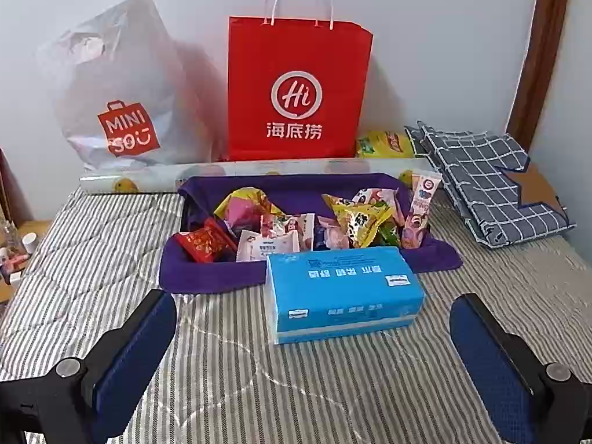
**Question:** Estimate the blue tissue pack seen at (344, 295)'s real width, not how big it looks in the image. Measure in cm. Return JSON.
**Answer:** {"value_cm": 9.4}

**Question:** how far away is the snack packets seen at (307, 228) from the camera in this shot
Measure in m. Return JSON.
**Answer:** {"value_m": 0.471}

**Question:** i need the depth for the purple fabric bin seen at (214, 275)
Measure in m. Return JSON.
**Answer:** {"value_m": 0.386}

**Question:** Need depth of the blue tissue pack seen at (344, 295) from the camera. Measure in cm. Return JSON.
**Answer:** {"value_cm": 34.1}

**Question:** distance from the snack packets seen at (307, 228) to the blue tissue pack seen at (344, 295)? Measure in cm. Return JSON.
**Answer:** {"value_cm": 14.6}

